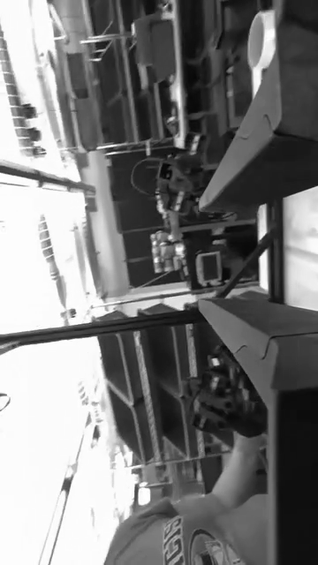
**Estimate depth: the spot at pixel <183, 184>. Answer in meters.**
0.63 m

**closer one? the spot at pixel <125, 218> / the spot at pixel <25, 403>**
the spot at pixel <25, 403>

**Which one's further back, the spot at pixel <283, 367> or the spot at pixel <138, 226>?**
the spot at pixel <138, 226>

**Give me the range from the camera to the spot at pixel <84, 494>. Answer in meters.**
3.16 m

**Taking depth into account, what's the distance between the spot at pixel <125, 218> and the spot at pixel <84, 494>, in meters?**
3.68 m

